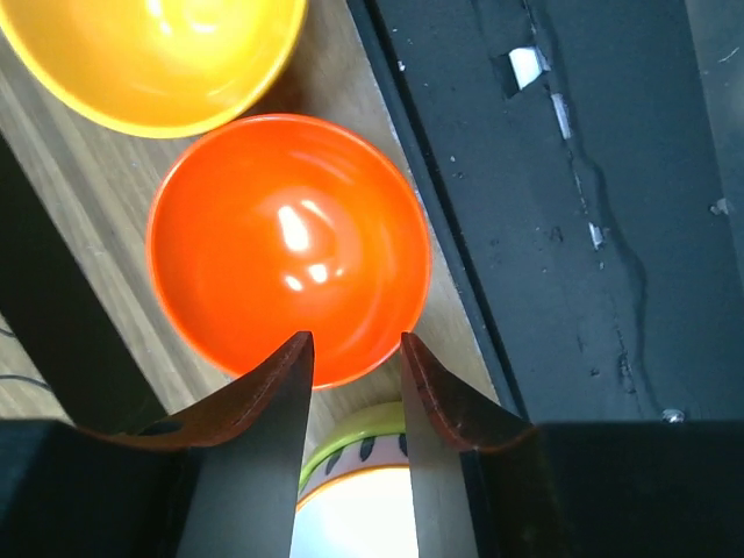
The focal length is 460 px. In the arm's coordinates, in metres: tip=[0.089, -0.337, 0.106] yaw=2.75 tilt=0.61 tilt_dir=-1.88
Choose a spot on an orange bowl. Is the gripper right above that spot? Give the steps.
Orange bowl: at (287, 229)
Spot straight below the gripper: (368, 291)
Offset right in the image ≈ -0.038 m
Offset up in the image ≈ 0.027 m
Image right, in the arm's axes = (cos(yaw), sin(yaw)) = (cos(2.75), sin(2.75)) = (-0.924, 0.382)
Image up, in the arm's axes = (-sin(yaw), cos(yaw)) = (-0.382, -0.924)
Move = offset right × image right + offset up × image up = -0.038 × (-0.924, 0.382) + 0.027 × (-0.382, -0.924) = (0.025, -0.039) m
Goal = tip + move = (0.089, -0.337) + (0.025, -0.039) = (0.114, -0.376) m
Length of the move = √(0.025² + (-0.039)²) = 0.046 m
Lined up (within 0.02 m)? 0.046 ≥ 0.02, so no
